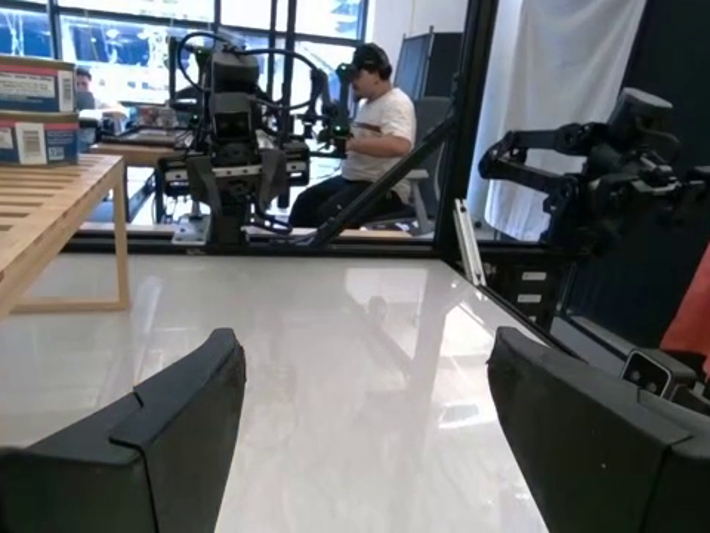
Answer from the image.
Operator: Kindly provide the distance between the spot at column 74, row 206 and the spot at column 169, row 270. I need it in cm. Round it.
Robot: 31 cm
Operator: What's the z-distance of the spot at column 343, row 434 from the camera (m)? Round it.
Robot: 0.34 m
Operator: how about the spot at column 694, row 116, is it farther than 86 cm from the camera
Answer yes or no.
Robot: yes
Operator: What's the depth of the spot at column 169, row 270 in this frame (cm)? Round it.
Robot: 59 cm
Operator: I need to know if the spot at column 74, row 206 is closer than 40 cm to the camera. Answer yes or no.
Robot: yes
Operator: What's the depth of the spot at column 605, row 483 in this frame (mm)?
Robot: 70 mm
